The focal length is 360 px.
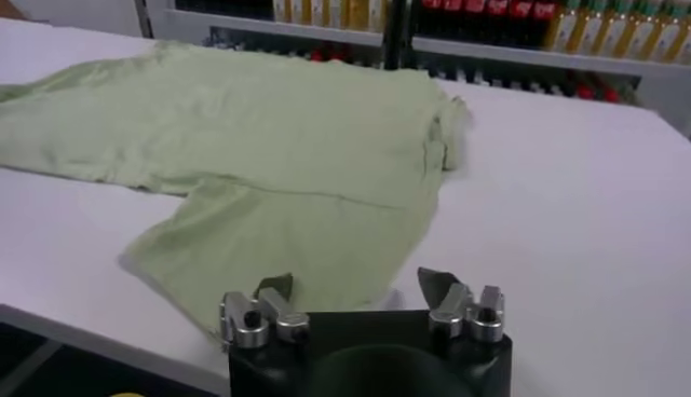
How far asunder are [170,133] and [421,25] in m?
1.087

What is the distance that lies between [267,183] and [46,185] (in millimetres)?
206

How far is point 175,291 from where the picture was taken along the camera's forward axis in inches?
9.68

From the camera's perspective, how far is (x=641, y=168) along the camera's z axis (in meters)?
0.428

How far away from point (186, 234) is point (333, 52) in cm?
136.4

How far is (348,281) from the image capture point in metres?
0.266

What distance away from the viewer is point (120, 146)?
15.56 inches

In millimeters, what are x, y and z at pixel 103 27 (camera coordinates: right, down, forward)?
(-1577, -1122, 2270)

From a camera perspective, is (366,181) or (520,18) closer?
(366,181)

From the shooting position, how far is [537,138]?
1.556 feet

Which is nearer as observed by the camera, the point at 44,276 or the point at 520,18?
the point at 44,276

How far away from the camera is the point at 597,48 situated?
3.793 feet

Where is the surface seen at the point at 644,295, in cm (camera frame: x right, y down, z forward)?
(22.7, 7.1, 27.3)

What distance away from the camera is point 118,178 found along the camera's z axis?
13.79 inches

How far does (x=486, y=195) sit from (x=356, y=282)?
180 millimetres

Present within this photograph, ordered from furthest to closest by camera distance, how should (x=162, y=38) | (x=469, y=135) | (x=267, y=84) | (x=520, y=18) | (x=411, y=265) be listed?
(x=162, y=38)
(x=520, y=18)
(x=267, y=84)
(x=469, y=135)
(x=411, y=265)

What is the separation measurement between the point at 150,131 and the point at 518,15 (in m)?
1.203

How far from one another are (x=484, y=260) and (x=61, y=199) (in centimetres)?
37.5

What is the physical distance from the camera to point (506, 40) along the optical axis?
1.219 m

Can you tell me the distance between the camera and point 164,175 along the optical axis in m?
0.357

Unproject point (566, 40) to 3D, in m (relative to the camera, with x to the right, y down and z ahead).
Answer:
(0.713, -0.534, 1.167)

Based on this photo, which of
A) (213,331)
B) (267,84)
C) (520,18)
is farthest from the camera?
(520,18)

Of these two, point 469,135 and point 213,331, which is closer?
point 213,331
